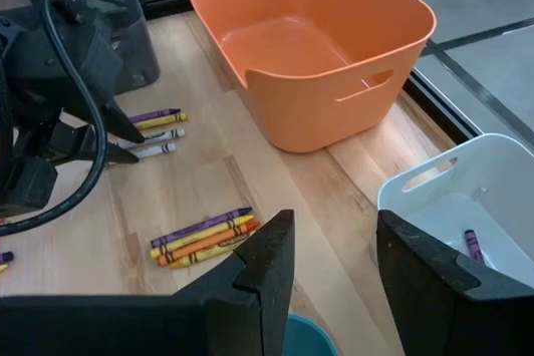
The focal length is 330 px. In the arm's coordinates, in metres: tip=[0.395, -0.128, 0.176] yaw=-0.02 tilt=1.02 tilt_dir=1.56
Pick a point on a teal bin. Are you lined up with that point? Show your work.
Teal bin: pixel (307, 340)
Spot straight below the gripper: (326, 342)
Offset right in the image ≈ -0.013 m
Offset up in the image ≈ -0.011 m
Image right, in the arm's axes = (cos(yaw), sin(yaw)) = (cos(-0.02), sin(-0.02)) = (1.000, -0.020)
Image up, in the arm's axes = (-sin(yaw), cos(yaw)) = (0.020, 1.000)
Move = offset right × image right + offset up × image up = -0.013 × (1.000, -0.020) + (-0.011) × (0.020, 1.000) = (-0.013, -0.011) m
Target = tip + move = (0.395, -0.128) + (-0.013, -0.011) = (0.382, -0.139) m
Distance to move = √((-0.013)² + (-0.011)²) = 0.017 m
Lined up (within 0.02 m)? 0.017 < 0.02, so yes
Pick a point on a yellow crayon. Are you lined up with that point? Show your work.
Yellow crayon: pixel (178, 244)
Spot straight below the gripper: (326, 342)
Offset right in the image ≈ -0.128 m
Offset up in the image ≈ 0.074 m
Image right, in the arm's axes = (cos(yaw), sin(yaw)) = (cos(-0.02), sin(-0.02)) = (1.000, -0.020)
Image up, in the arm's axes = (-sin(yaw), cos(yaw)) = (0.020, 1.000)
Move = offset right × image right + offset up × image up = -0.128 × (1.000, -0.020) + 0.074 × (0.020, 1.000) = (-0.127, 0.077) m
Target = tip + move = (0.395, -0.128) + (-0.127, 0.077) = (0.268, -0.051) m
Distance to move = √((-0.127)² + 0.077²) = 0.149 m
Lined up (within 0.02 m)? 0.149 ≥ 0.02, so no
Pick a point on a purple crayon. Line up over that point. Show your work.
Purple crayon: pixel (240, 212)
Spot straight below the gripper: (326, 342)
Offset right in the image ≈ -0.078 m
Offset up in the image ≈ 0.108 m
Image right, in the arm's axes = (cos(yaw), sin(yaw)) = (cos(-0.02), sin(-0.02)) = (1.000, -0.020)
Image up, in the arm's axes = (-sin(yaw), cos(yaw)) = (0.020, 1.000)
Move = offset right × image right + offset up × image up = -0.078 × (1.000, -0.020) + 0.108 × (0.020, 1.000) = (-0.076, 0.110) m
Target = tip + move = (0.395, -0.128) + (-0.076, 0.110) = (0.319, -0.018) m
Distance to move = √((-0.076)² + 0.110²) = 0.134 m
Lined up before moving (within 0.02 m)? 0.134 ≥ 0.02, so no
